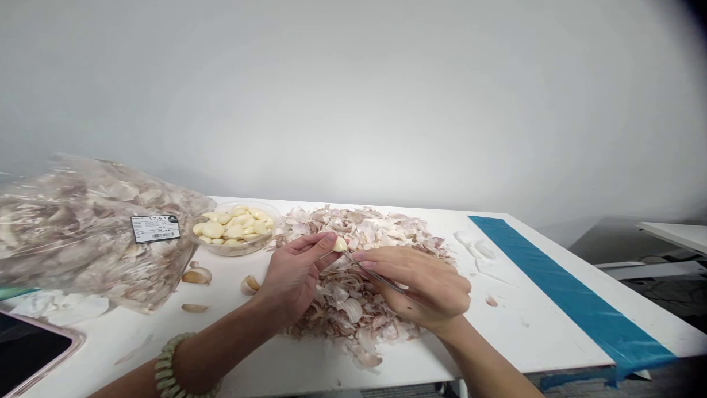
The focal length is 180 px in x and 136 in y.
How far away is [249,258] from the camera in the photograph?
0.964 feet

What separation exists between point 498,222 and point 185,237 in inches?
29.35

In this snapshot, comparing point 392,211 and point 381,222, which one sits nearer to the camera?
point 381,222

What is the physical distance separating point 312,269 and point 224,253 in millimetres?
168

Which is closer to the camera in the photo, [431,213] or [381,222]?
[381,222]

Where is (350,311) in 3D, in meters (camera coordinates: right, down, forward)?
(-0.004, 0.174, 0.212)

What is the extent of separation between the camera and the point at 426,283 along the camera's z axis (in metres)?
0.13

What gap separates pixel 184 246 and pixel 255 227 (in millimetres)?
104

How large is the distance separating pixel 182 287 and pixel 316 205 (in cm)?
30.7

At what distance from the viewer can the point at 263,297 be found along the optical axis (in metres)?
0.15

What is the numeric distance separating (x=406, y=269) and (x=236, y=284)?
0.26 metres

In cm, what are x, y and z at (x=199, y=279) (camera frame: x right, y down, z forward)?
(-21.5, 14.9, 23.3)

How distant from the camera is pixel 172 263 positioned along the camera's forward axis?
8.71 inches

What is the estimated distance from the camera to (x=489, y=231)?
0.52m

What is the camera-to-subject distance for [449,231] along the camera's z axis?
1.548 feet

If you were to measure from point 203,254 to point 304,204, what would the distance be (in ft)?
0.79

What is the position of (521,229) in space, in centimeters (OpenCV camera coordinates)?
(47.2, 11.5, 56.2)

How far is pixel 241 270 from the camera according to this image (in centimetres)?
27.4

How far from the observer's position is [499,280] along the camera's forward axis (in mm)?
359

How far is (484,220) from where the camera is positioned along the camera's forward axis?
22.32 inches
